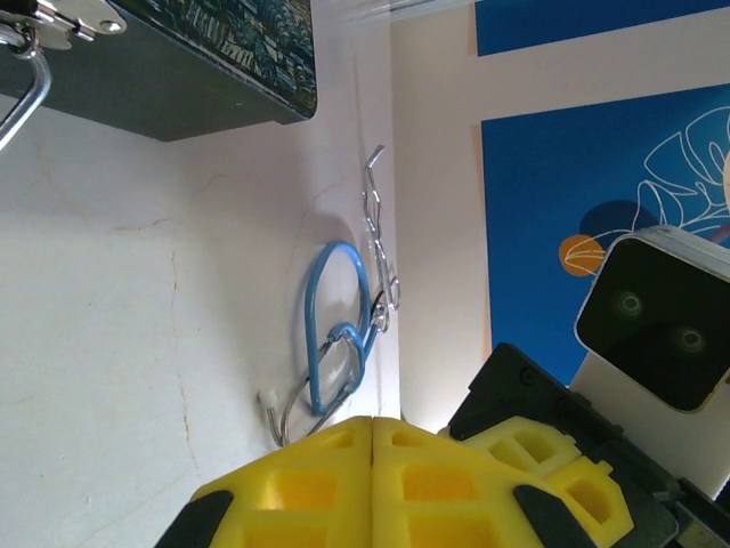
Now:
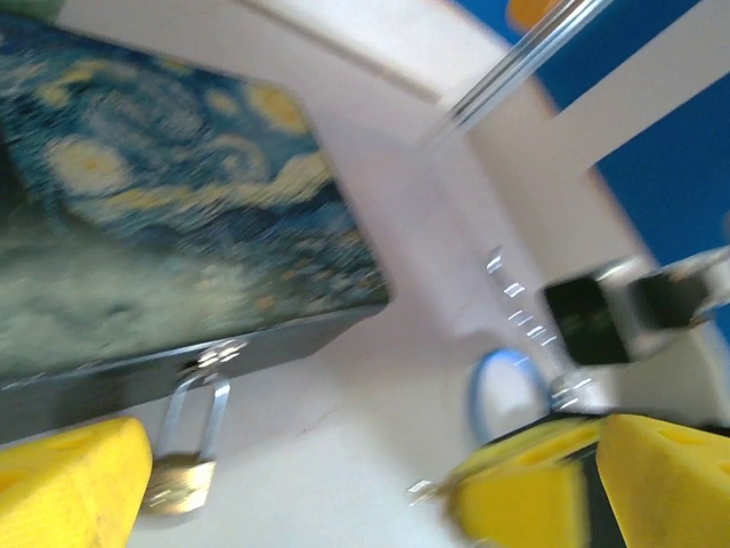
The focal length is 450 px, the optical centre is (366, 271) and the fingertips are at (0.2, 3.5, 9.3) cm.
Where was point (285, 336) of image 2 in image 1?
[174, 67]
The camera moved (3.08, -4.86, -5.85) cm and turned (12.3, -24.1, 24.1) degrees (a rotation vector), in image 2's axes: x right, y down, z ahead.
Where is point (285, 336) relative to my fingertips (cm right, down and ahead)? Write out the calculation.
Match in image 1: (174, 67)
Lens distortion: small
Corrected for the turn = (174, 67) rotated by (-12.3, 24.1, -24.1) degrees = (337, 231)
Parallax in y = 231 - 336 = -105 px
Pixels from centre = 231 - 271 = -40 px
Depth = (focal length * move down - pixels from centre * move ahead) / parallax = (450 * (-4.86) - (-40) * (-5.85)) / (-105) = (-2187 - 234) / (-105) = -2421 / (-105) = 23.1 cm
Right of the camera = (x - centre x) * depth / focal length = (285 - 366) * 23.1 / 450 = -4.2 cm
Down from the camera = (y - centre y) * depth / focal length = (336 - 271) * 23.1 / 450 = 3.3 cm
From the fingertips = (right, down, depth) - fingertips = (-4.2, 3.3, 23.1) - (0.2, 3.5, 9.3) = (-4.4, -0.2, 13.8) cm
Is that point where the fingertips would close? no
